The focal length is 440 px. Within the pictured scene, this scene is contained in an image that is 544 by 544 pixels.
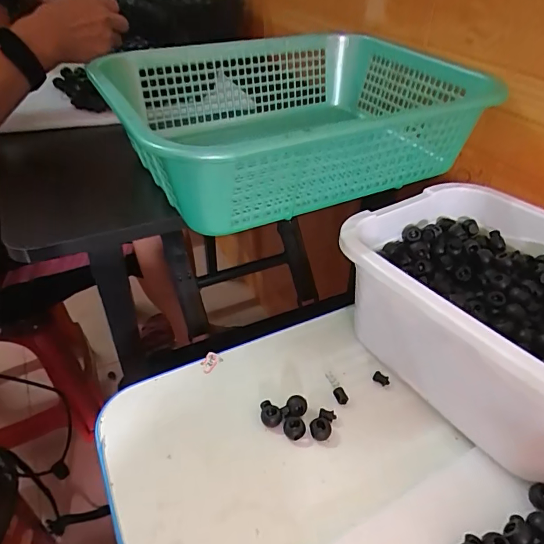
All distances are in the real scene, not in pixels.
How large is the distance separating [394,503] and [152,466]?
0.182 metres

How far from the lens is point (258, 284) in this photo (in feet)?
4.791

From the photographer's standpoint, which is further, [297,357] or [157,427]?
[297,357]

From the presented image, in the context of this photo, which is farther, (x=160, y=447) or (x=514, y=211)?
(x=514, y=211)

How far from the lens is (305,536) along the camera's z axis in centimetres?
29.5

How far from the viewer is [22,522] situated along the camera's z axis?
75.8cm

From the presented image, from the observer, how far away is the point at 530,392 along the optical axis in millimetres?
263

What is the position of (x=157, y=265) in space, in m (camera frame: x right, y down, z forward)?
(-0.233, -0.012, 0.885)

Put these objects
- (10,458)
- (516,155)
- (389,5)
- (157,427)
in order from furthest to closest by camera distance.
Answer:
1. (389,5)
2. (10,458)
3. (516,155)
4. (157,427)

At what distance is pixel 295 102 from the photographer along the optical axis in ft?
2.070

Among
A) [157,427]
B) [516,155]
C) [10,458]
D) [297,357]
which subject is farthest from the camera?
[10,458]

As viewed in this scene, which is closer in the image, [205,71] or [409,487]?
[409,487]

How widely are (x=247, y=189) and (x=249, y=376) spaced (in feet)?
0.554

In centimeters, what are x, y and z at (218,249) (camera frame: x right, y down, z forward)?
(-20.2, -8.4, 163.7)

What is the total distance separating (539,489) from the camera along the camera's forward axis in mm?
310

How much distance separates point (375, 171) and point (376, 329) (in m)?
0.156

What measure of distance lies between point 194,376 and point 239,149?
212 millimetres

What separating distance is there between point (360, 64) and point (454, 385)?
1.505 ft

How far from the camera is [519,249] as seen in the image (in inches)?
16.51

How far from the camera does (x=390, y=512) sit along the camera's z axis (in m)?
0.304

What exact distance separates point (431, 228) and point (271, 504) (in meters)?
0.285

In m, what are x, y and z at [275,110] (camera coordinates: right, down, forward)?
(0.005, -0.231, 0.624)

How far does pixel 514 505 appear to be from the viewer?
305 mm
